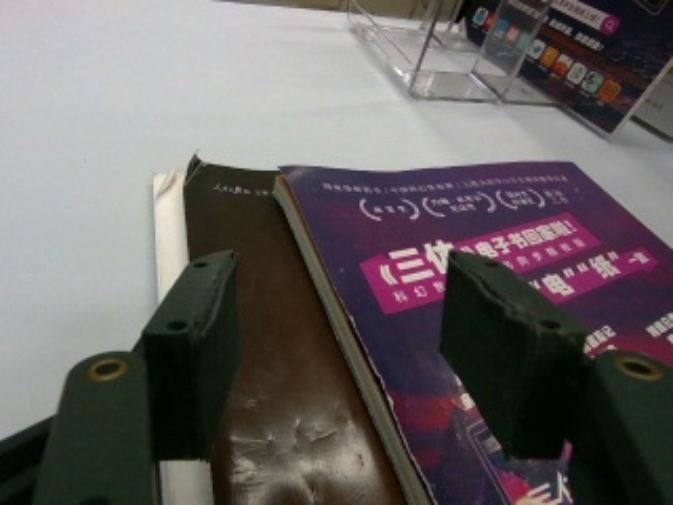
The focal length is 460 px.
What is the depth value of the stacked magazines seen at (417, 335)?
(1) 48.0 cm (2) 15.8 cm (3) 27.5 cm
2
For the log: distance between the spot at (272, 188) and the stacked magazines seen at (417, 335)?
(1) 4.8 cm (2) 10.1 cm (3) 21.0 cm
2
Work out which of the spot at (474, 272) and the spot at (320, 487) is closer to the camera.
(1) the spot at (474, 272) (2) the spot at (320, 487)
1
How far apart, point to point, are the spot at (415, 341) and the spot at (249, 253)?
(1) 2.1 cm (2) 4.0 cm (3) 13.7 cm (4) 7.4 cm
4
Where along the depth axis is the spot at (249, 253), counting from the camera?
(1) 18.3 cm (2) 10.6 cm
1
Let me check the distance from the spot at (114, 163) to the spot at (474, 272).
(1) 4.1 cm (2) 2.0 cm (3) 18.4 cm (4) 8.7 cm
3
At what distance from the camera does the spot at (272, 188) appear?
(1) 43.7 cm (2) 21.6 cm (3) 10.7 cm
2
